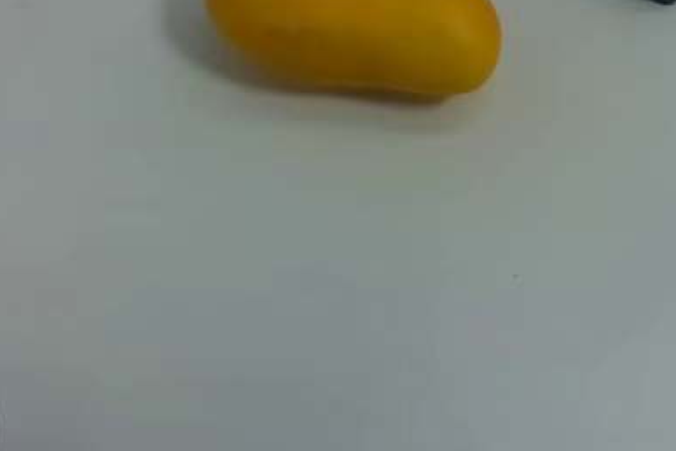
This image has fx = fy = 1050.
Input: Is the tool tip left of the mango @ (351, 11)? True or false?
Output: False.
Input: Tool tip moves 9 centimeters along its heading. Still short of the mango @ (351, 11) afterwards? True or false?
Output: True.
